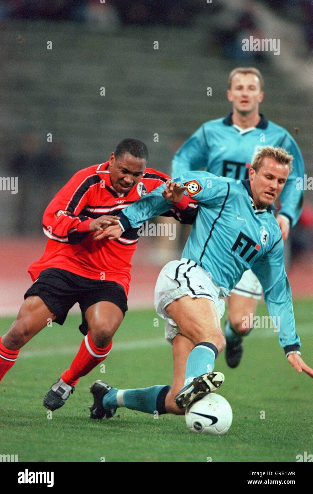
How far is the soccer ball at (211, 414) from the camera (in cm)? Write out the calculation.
Edges: (185, 414), (232, 414)
True span ≈ 27.7 cm
Span in the image = 232 - 185 = 47 px
Focal length ≈ 710 px
Depth = focal length · true span / span in the image = 710 · 27.7 / 47 = 418.4 cm
